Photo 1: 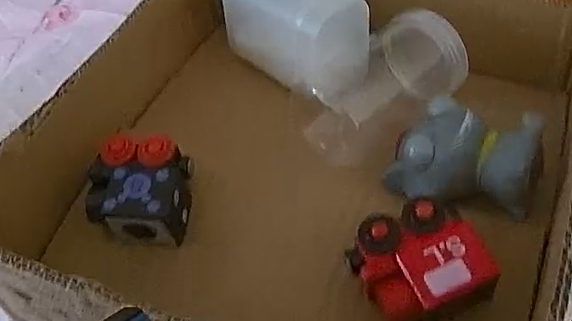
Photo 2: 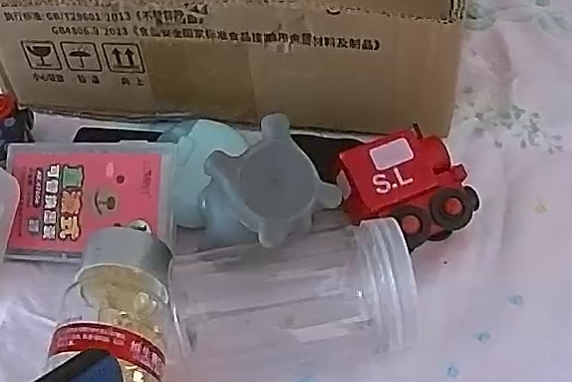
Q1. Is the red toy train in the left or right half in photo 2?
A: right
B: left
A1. A

